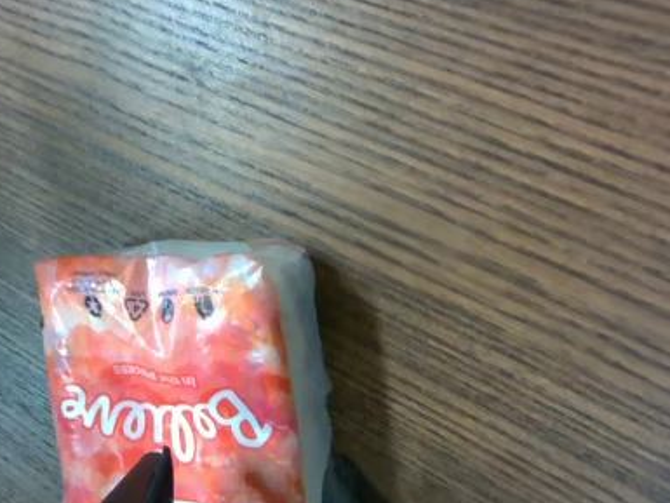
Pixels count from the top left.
At what distance from the camera does the spot at pixel (26, 293) appear? (Unit: millimeters)
Answer:
141 millimeters
From where this photo was taken, how far away is the spot at pixel (336, 115)? (Unit: millimeters)
Answer:
118 millimeters
If I'm looking through this camera, how far away is the spot at pixel (576, 183)? (Unit: millimeters)
Answer:
109 millimeters
Judging from the image, how far is the spot at pixel (26, 293) from the spot at pixel (601, 40)? (Unit: millimeters)
Answer:
141 millimeters
What is the Euclidean distance between the spot at pixel (656, 11) and the spot at pixel (663, 354)? (Unit: millimeters)
Answer:
58 millimeters
What distance is the spot at pixel (656, 11) from the camera at? (Unit: millimeters)
Answer:
105 millimeters
Depth to the spot at pixel (601, 40), please. (Unit: millimeters)
Answer:
106 millimeters
Let me know the depth of the spot at pixel (258, 301). (Unit: millimeters)
Answer:
95 millimeters
